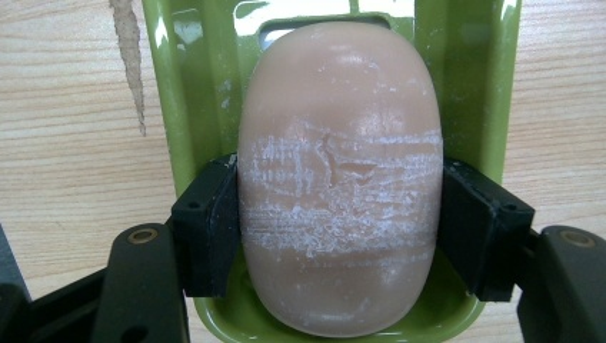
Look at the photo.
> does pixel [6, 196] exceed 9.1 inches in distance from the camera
no
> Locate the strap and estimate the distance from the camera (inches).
not in view
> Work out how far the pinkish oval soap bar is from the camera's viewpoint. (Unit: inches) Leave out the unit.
2.8
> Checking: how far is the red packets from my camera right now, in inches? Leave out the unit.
red packets not visible
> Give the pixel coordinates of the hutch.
no hutch in this image
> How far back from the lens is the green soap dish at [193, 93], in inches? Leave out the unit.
3.6
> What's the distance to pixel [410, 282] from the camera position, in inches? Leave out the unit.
3.0
